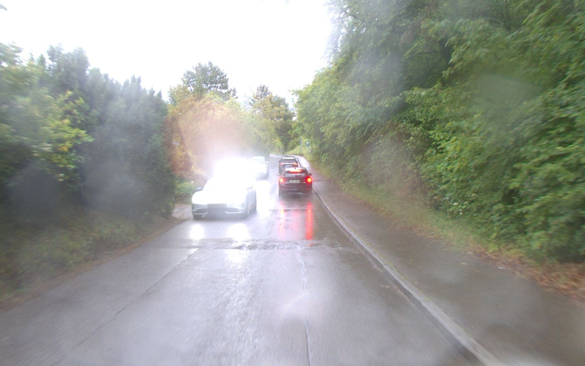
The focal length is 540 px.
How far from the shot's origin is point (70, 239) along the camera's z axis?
363 inches

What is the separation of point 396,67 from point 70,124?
12.9 m

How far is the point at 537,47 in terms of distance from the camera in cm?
917

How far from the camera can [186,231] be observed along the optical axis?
600 inches

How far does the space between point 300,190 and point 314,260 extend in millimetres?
17152

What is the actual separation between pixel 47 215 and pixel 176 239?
3.76m

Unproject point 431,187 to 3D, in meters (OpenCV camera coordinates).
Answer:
(3.78, 0.11, 14.69)

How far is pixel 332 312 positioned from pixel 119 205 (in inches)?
314

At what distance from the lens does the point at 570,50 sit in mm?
7857

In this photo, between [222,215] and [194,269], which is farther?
[222,215]

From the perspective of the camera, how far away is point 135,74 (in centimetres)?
1481

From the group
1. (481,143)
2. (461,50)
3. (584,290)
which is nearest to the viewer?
(584,290)

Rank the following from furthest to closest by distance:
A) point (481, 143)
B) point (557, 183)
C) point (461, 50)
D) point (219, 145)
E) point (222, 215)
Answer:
point (219, 145)
point (222, 215)
point (481, 143)
point (461, 50)
point (557, 183)

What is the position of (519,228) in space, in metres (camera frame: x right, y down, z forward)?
(3.95, 0.75, 9.43)

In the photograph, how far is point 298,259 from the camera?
10.5 metres

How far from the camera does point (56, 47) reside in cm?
1075

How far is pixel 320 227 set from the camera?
1599cm

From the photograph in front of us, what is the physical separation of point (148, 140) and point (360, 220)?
262 inches

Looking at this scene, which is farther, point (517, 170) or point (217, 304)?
point (517, 170)

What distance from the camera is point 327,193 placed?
93.7 feet

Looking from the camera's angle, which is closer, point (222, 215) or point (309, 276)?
point (309, 276)

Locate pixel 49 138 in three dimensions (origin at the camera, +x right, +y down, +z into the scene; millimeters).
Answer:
(-3454, -604, 7764)

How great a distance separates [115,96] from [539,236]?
367 inches
